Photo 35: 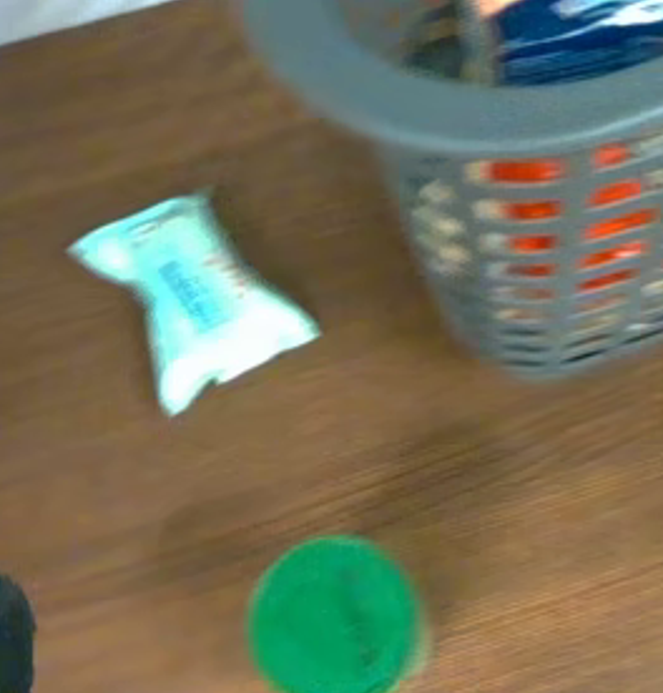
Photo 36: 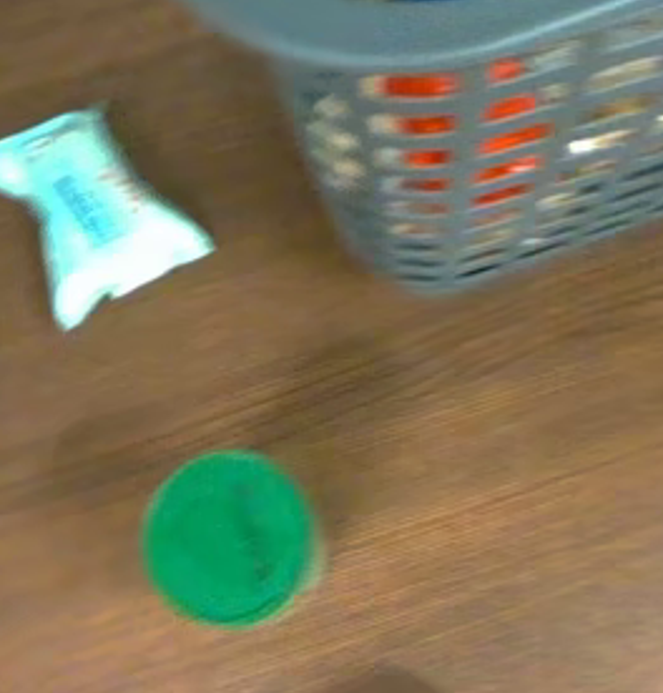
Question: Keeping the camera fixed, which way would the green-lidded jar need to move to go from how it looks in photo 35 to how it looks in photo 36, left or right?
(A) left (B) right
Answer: A

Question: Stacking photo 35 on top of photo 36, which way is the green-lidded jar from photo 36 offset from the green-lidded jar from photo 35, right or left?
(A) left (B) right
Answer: A

